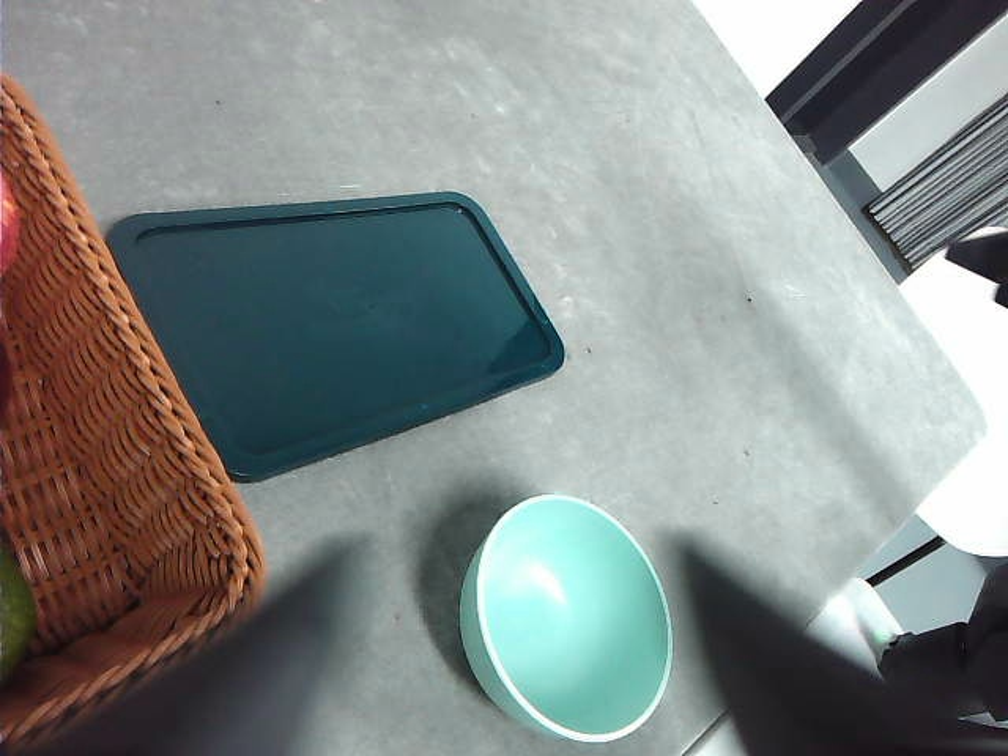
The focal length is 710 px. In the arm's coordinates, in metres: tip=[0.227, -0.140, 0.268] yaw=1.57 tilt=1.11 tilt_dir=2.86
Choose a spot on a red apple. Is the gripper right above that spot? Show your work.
Red apple: at (8, 208)
Where the gripper would land: below the picture
Gap right in the picture ≈ -0.150 m
Gap up in the picture ≈ 0.185 m
Picture right, in the arm's axes = (cos(yaw), sin(yaw)) = (cos(1.57), sin(1.57)) = (0.001, 1.000)
Picture up, in the arm's axes = (-sin(yaw), cos(yaw)) = (-1.000, 0.001)
Move = gap right × picture right + gap up × picture up = -0.150 × (0.001, 1.000) + 0.185 × (-1.000, 0.001) = (-0.185, -0.150) m
New position = tip + move = (0.227, -0.140) + (-0.185, -0.150) = (0.042, -0.290) m
Distance to move = √((-0.185)² + (-0.150)²) = 0.238 m
Lined up (within 0.02 m)? 0.238 ≥ 0.02, so no
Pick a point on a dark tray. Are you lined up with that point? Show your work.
Dark tray: at (320, 326)
Where the gripper would land: below the picture
Gap right in the picture ≈ -0.010 m
Gap up in the picture ≈ 0.234 m
Picture right, in the arm's axes = (cos(yaw), sin(yaw)) = (cos(1.57), sin(1.57)) = (0.001, 1.000)
Picture up, in the arm's axes = (-sin(yaw), cos(yaw)) = (-1.000, 0.001)
Move = gap right × picture right + gap up × picture up = -0.010 × (0.001, 1.000) + 0.234 × (-1.000, 0.001) = (-0.234, -0.010) m
New position = tip + move = (0.227, -0.140) + (-0.234, -0.010) = (-0.007, -0.150) m
Distance to move = √((-0.234)² + (-0.010)²) = 0.234 m
Lined up (within 0.02 m)? 0.234 ≥ 0.02, so no
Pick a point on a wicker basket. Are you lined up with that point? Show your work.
Wicker basket: at (134, 539)
Where the gripper would land: below the picture
Gap right in the picture ≈ -0.065 m
Gap up in the picture ≈ 0.084 m
Picture right, in the arm's axes = (cos(yaw), sin(yaw)) = (cos(1.57), sin(1.57)) = (0.001, 1.000)
Picture up, in the arm's axes = (-sin(yaw), cos(yaw)) = (-1.000, 0.001)
Move = gap right × picture right + gap up × picture up = -0.065 × (0.001, 1.000) + 0.084 × (-1.000, 0.001) = (-0.084, -0.065) m
New position = tip + move = (0.227, -0.140) + (-0.084, -0.065) = (0.143, -0.205) m
Distance to move = √((-0.084)² + (-0.065)²) = 0.106 m
Lined up (within 0.02 m)? 0.106 ≥ 0.02, so no
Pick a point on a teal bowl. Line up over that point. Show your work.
Teal bowl: at (564, 610)
Where the gripper would land: below the picture
Gap right in the picture ≈ 0.161 m
Gap up in the picture ≈ 0.101 m
Picture right, in the arm's axes = (cos(yaw), sin(yaw)) = (cos(1.57), sin(1.57)) = (0.001, 1.000)
Picture up, in the arm's axes = (-sin(yaw), cos(yaw)) = (-1.000, 0.001)
Move = gap right × picture right + gap up × picture up = 0.161 × (0.001, 1.000) + 0.101 × (-1.000, 0.001) = (-0.101, 0.161) m
New position = tip + move = (0.227, -0.140) + (-0.101, 0.161) = (0.126, 0.021) m
Distance to move = √((-0.101)² + 0.161²) = 0.190 m
Lined up already (within 0.02 m)? 0.190 ≥ 0.02, so no
